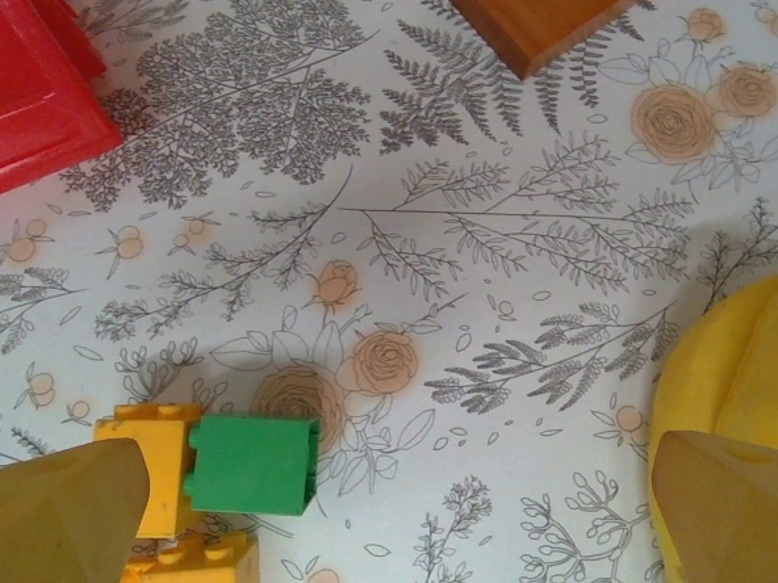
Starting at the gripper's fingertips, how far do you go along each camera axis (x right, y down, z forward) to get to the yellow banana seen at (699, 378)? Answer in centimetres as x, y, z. (11.0, 0.5, 9.3)
